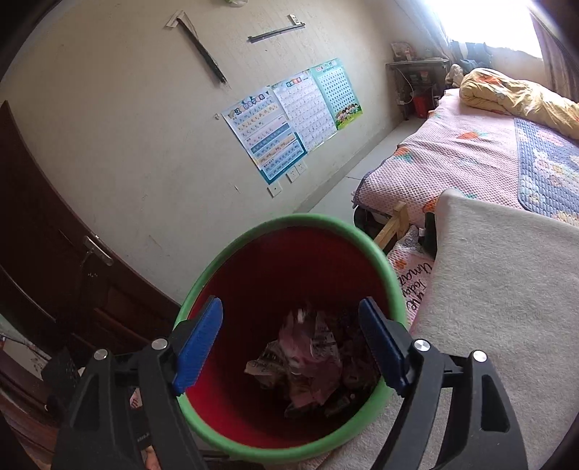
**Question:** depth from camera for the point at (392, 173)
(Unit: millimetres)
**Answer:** 771 mm.

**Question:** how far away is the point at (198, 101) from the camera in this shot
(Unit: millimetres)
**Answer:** 962 mm.

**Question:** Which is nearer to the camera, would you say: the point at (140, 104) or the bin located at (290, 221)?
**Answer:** The bin located at (290, 221).

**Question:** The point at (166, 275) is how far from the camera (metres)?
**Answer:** 1.218 m.

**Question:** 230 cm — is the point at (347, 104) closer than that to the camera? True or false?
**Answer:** True.

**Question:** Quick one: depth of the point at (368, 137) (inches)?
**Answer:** 71.9 in.

